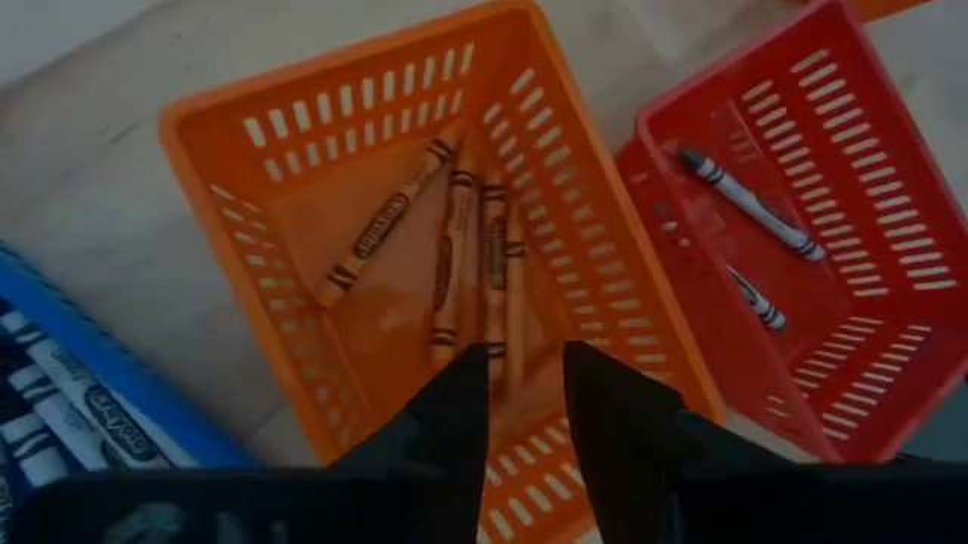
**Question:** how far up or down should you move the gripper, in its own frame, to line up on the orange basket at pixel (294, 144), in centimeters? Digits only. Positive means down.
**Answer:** -4.2

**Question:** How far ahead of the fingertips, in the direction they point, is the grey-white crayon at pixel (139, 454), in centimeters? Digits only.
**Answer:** 2.1

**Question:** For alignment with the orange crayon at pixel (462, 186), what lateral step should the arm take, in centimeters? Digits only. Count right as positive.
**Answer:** -2.0

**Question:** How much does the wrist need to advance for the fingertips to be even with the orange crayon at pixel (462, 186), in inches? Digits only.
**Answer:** 3.7

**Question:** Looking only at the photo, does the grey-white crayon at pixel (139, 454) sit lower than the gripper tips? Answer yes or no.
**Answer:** yes

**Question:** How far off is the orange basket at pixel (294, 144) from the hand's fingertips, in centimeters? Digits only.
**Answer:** 10.5

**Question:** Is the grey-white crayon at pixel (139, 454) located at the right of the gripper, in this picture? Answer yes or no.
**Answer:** no

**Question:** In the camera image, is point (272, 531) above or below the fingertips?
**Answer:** below

